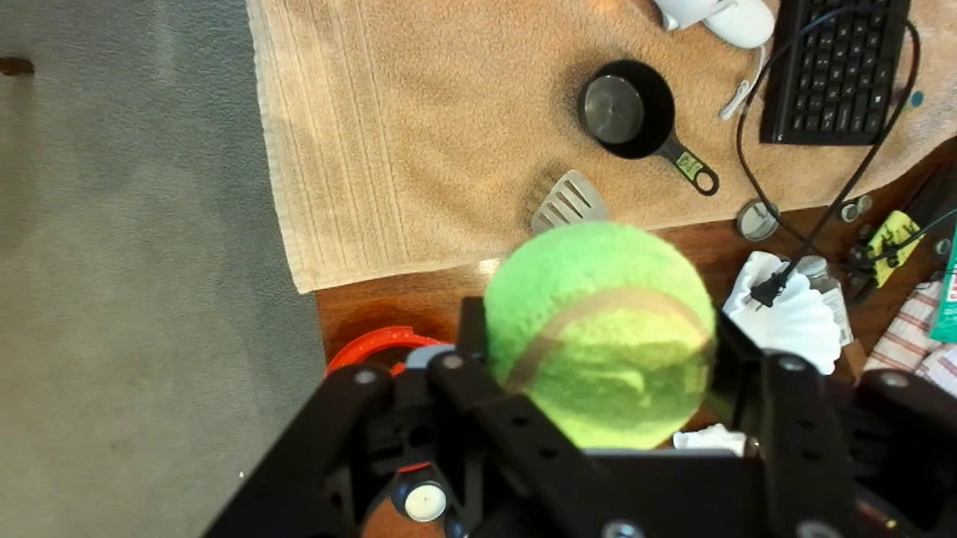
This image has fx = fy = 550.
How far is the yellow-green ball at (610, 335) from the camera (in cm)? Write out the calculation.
Actual size ≈ 5.8 cm
Edge pixels: (487, 335), (715, 335)
Apparent size = 715 - 487 = 228 px
Distance = focal length × actual size / apparent size = 550 × 5.8 / 228 = 14.0 cm
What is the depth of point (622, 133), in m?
0.526
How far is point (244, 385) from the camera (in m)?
1.386
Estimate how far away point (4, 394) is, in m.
1.271
